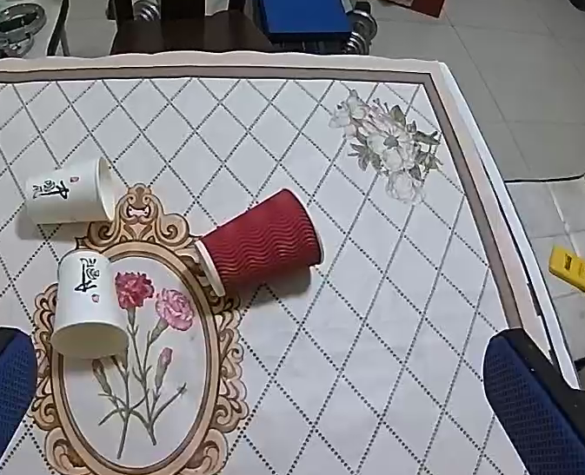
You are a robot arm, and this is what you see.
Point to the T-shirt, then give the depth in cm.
No T-shirt in view, so I can't say.
Find which of the red ribbed cup and the spot at column 235, row 109 lies farther from the camera.
the spot at column 235, row 109
Find a white paper cup and give the pixel.
column 69, row 189
